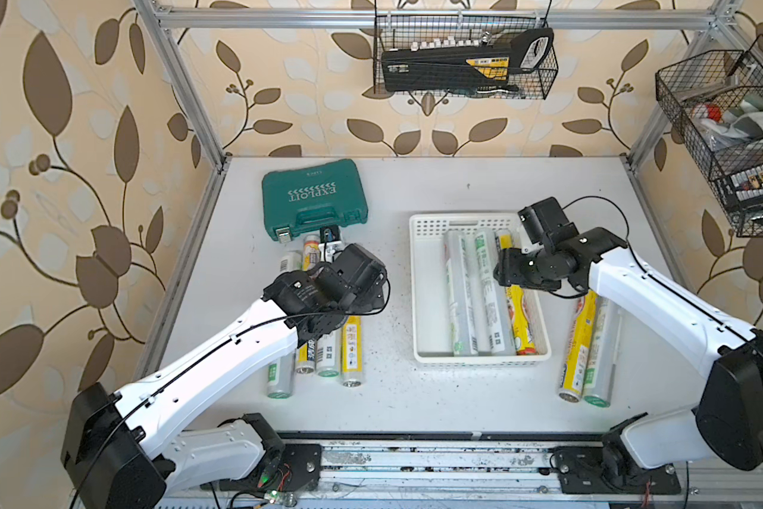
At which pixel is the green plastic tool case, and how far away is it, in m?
(287, 195), 1.084 m
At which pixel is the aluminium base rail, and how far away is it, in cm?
(346, 469), 76.7 cm
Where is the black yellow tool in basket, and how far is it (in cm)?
(491, 64), 82.9 cm
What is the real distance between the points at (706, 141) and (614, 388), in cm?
47.6
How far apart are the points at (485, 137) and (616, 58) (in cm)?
36.3
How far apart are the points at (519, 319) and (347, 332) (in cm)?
34.9
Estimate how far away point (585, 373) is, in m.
0.83
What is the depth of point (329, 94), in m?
1.10
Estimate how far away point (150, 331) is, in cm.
96.6
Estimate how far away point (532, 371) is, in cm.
86.1
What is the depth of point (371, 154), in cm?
125.5
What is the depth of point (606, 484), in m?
0.73
